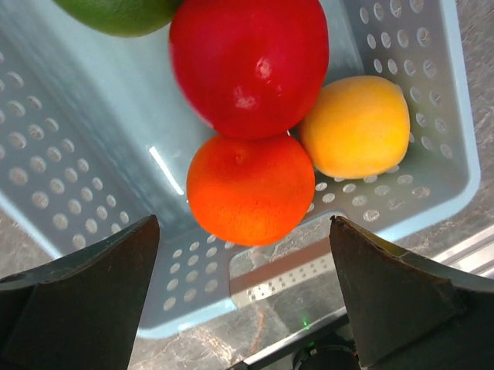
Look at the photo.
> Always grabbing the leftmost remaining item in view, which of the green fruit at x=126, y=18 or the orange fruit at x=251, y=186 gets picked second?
the orange fruit
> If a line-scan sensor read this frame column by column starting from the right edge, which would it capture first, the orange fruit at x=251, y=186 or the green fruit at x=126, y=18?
the orange fruit
